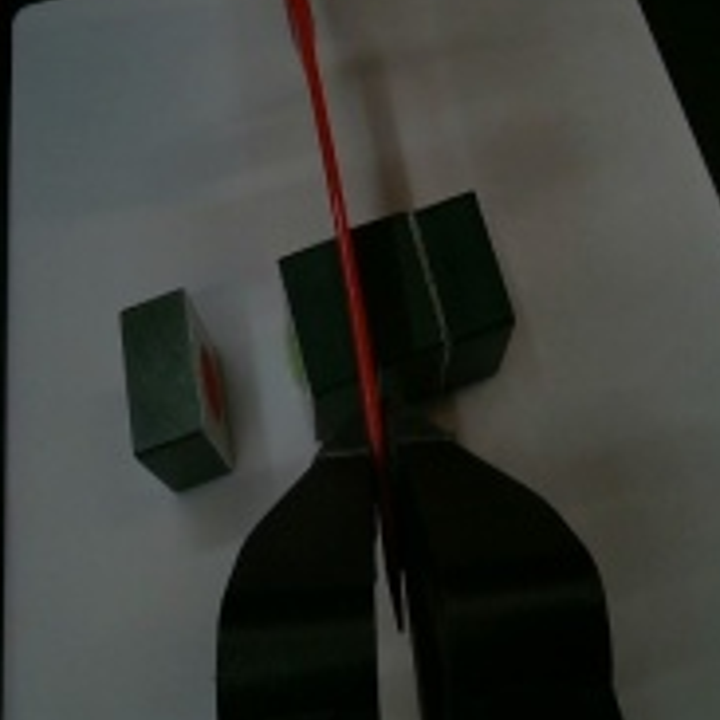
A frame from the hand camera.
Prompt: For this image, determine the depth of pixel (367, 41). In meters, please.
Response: I'd say 0.233 meters.

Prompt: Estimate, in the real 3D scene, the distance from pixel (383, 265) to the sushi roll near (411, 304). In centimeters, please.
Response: ~1.2 centimeters

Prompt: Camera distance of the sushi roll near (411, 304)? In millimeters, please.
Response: Looks like 161 millimeters.

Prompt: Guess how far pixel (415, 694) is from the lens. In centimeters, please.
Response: It's 16.3 centimeters away.

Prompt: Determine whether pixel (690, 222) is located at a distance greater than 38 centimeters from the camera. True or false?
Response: False

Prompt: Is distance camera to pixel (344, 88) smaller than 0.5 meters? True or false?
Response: True

